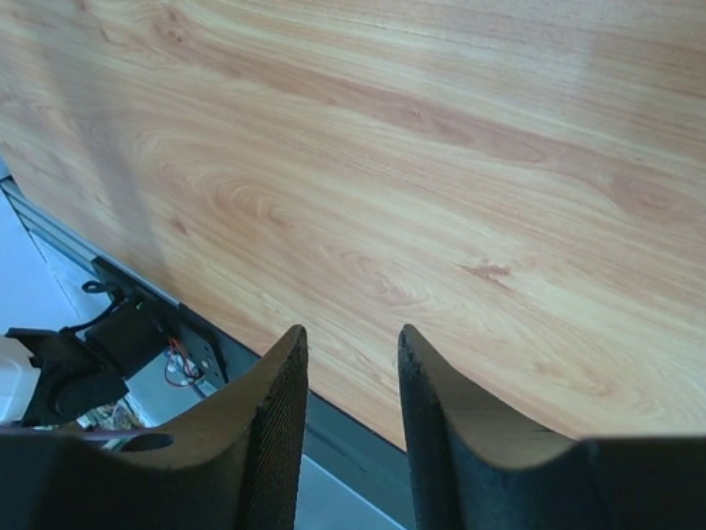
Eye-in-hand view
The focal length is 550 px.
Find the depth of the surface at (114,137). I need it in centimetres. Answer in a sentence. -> The camera sees the surface at (114,137) at a depth of 39.4cm.
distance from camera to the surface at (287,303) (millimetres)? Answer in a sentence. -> Seen from the camera, the surface at (287,303) lies at a depth of 372mm.
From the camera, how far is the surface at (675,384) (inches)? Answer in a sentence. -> The depth of the surface at (675,384) is 8.0in.
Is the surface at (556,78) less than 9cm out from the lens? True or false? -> false
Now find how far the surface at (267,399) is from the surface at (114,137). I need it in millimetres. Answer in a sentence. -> The straight-line distance between the surface at (114,137) and the surface at (267,399) is 359mm.
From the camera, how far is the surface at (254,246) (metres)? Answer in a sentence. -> Relative to the camera, the surface at (254,246) sits at a depth of 0.355m.
